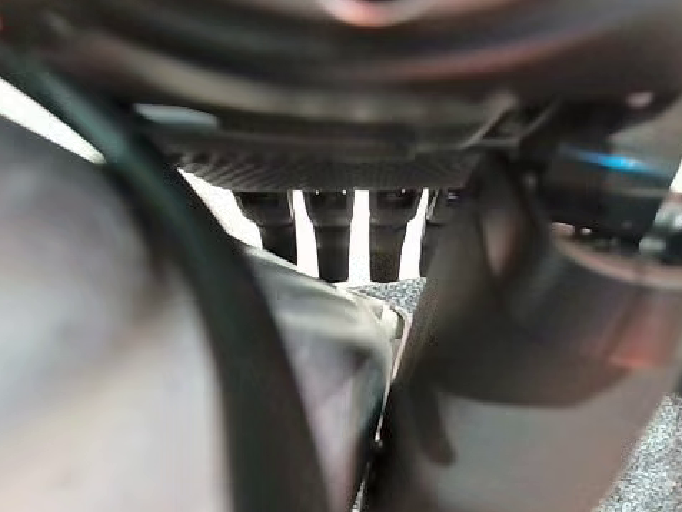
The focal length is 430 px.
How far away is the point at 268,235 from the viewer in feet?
0.490

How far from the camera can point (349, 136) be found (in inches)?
2.79

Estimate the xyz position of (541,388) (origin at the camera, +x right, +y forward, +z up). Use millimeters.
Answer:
(30, 62, -20)

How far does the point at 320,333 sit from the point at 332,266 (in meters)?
0.091

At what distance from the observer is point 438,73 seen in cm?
5.9

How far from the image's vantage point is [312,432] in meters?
0.069

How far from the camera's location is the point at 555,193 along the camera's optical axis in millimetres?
60

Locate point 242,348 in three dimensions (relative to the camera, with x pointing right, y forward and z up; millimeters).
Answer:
(-14, 63, -14)

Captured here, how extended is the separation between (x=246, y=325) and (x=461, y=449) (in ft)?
0.136

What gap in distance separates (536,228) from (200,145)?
2.17 inches

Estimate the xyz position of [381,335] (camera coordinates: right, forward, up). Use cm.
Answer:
(0.9, 9.3, -1.7)

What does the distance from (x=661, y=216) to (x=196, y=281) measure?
0.216 ft

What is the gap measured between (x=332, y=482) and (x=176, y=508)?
0.028 metres

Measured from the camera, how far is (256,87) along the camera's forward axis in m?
0.064

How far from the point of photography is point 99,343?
5.4cm

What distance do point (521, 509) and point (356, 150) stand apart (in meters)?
0.067

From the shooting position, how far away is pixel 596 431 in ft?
0.202

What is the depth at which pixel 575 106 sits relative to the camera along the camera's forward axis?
0.199 feet
